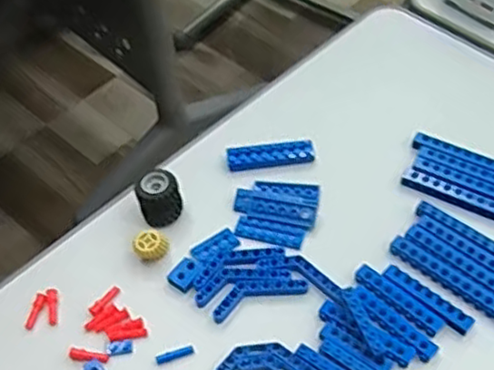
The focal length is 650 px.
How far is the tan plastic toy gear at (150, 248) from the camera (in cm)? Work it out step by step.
Edges: (132, 246), (169, 246)
Real size ≈ 2.5 cm
Size in the image = 169 − 132 = 37 px
Distance = focal length × real size / size in the image = 650 × 2.5 / 37 = 43.9 cm
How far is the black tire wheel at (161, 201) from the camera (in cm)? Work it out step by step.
Edges: (151, 170), (169, 225)
Real size ≈ 4.0 cm
Size in the image = √((169 − 151)² + (225 − 170)²) = 58 px
Distance = focal length × real size / size in the image = 650 × 4.0 / 58 = 44.8 cm
